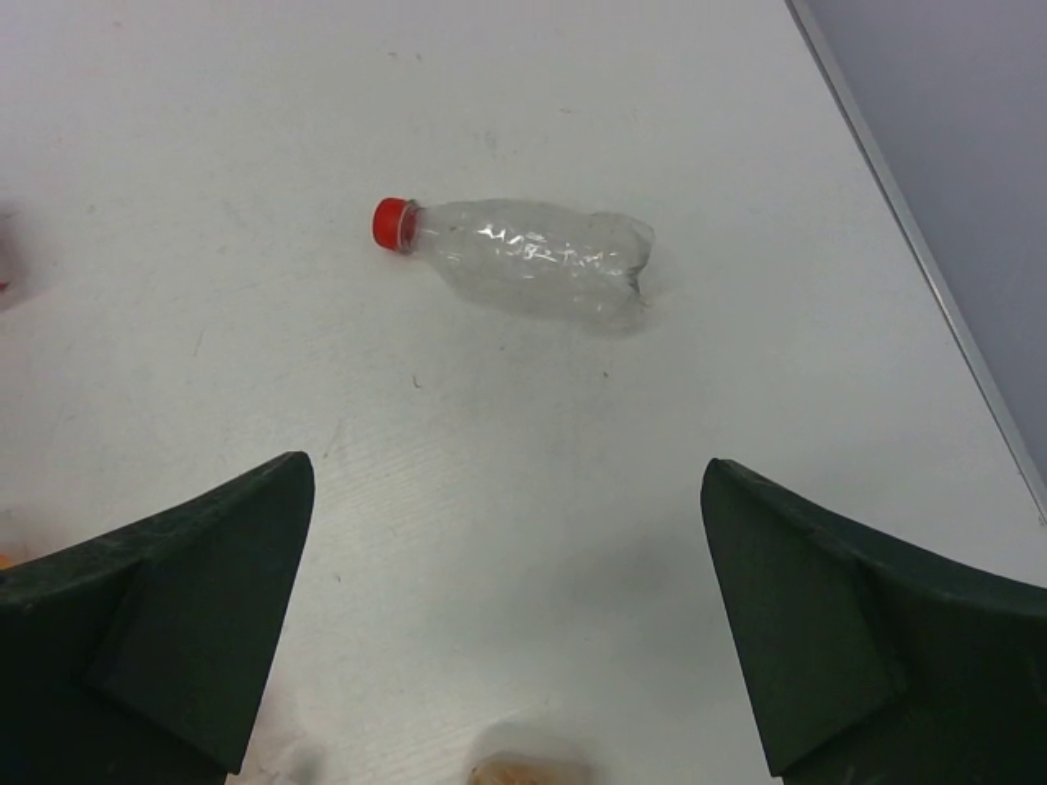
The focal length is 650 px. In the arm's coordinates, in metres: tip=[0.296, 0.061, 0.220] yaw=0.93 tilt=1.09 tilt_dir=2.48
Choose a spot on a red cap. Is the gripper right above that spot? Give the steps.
Red cap: pixel (395, 213)
Where the gripper would land: (499, 510)
Offset right in the picture: about -0.062 m
Offset up in the picture: about 0.165 m
Picture right, in the arm's axes = (cos(yaw), sin(yaw)) = (cos(0.93), sin(0.93)) = (0.598, 0.802)
Picture up, in the arm's axes = (-sin(yaw), cos(yaw)) = (-0.802, 0.598)
Move = offset right * picture right + offset up * picture up = -0.062 * (0.598, 0.802) + 0.165 * (-0.802, 0.598) = (-0.169, 0.049) m
Target = tip + move = (0.296, 0.061) + (-0.169, 0.049) = (0.127, 0.110) m
Distance to move = sqrt((-0.169)^2 + 0.049^2) = 0.176 m
Lined up (within 0.02 m)? 0.176 >= 0.02, so no
